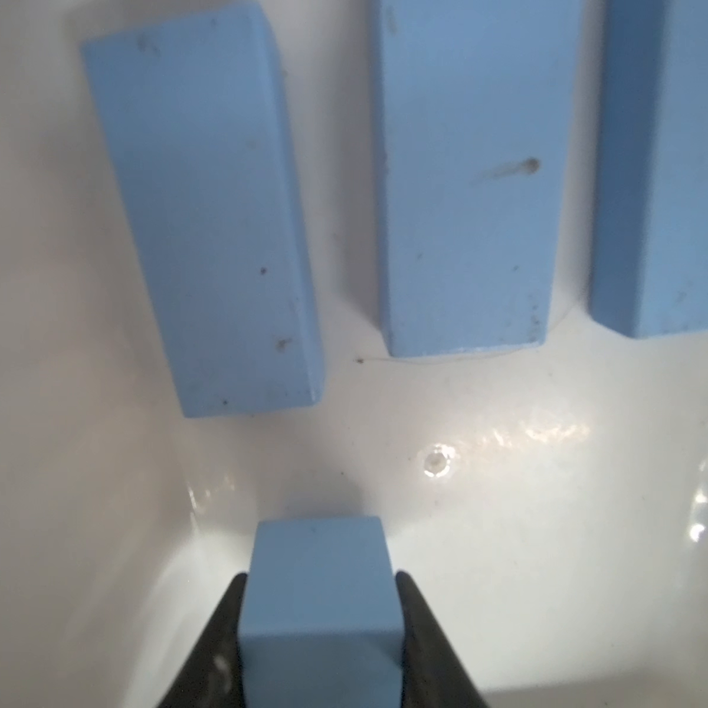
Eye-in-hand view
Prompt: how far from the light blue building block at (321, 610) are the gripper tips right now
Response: About 1.8 centimetres straight-line.

